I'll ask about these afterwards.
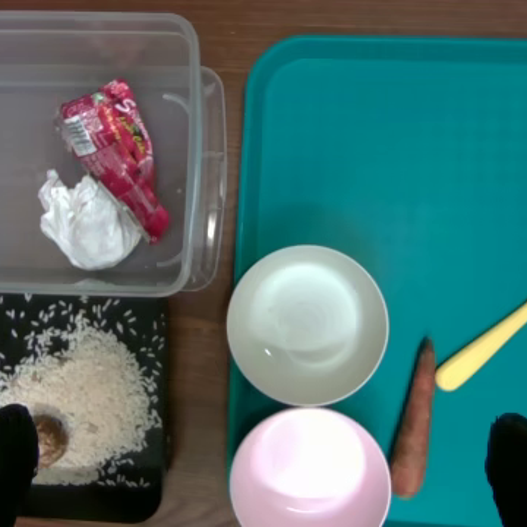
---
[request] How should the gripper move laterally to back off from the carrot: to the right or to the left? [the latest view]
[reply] Left
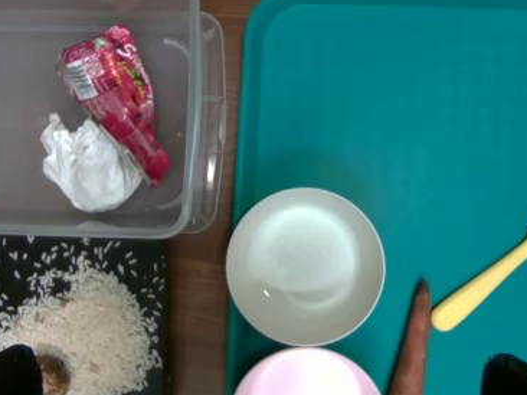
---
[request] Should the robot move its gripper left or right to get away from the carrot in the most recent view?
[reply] Left
